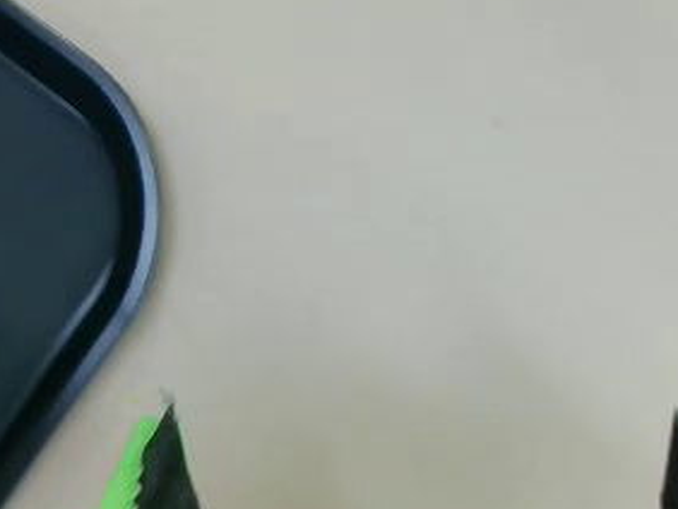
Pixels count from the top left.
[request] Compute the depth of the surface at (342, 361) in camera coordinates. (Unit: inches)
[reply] 10.3 inches, roughly.
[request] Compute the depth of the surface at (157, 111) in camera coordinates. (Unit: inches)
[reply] 10.4 inches, roughly.
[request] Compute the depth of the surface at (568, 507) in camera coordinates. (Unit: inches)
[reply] 10.3 inches, roughly.
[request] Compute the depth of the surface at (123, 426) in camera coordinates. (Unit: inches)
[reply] 10.1 inches, roughly.
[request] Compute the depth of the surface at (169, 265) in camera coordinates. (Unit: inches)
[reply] 10.3 inches, roughly.
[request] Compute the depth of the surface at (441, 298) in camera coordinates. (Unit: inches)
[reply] 10.3 inches, roughly.
